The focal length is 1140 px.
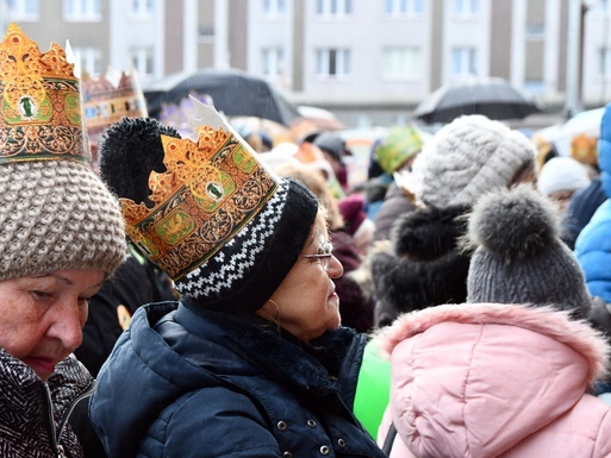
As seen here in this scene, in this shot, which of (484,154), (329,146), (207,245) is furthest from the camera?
(329,146)

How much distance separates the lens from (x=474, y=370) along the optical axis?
2.62 meters

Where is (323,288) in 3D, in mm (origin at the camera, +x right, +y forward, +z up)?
(39, 2509, -132)

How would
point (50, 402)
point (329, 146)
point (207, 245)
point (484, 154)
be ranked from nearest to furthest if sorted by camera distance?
point (50, 402), point (207, 245), point (484, 154), point (329, 146)

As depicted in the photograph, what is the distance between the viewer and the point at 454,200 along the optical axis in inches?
171

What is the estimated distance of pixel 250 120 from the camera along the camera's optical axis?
11.9 meters

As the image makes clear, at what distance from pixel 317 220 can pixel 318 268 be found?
111mm

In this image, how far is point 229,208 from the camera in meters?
2.38

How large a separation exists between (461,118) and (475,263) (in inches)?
62.7

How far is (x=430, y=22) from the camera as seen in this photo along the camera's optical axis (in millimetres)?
45332

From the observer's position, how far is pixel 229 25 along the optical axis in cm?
4520

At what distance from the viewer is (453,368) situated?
266 cm

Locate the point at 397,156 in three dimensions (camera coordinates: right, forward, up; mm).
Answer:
(670, 8323, 531)

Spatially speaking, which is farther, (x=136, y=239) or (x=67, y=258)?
(x=136, y=239)

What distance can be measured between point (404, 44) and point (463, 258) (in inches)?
1681

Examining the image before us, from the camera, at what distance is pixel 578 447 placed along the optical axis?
255 centimetres

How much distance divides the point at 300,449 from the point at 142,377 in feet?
1.13

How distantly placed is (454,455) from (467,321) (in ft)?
1.10

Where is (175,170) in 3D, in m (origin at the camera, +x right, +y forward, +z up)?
(-0.27, 2.38, 0.12)

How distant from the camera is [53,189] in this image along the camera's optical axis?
1913 millimetres

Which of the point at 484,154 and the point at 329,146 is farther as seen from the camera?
the point at 329,146

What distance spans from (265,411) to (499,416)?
2.06 feet

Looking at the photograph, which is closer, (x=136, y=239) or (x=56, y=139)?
(x=56, y=139)
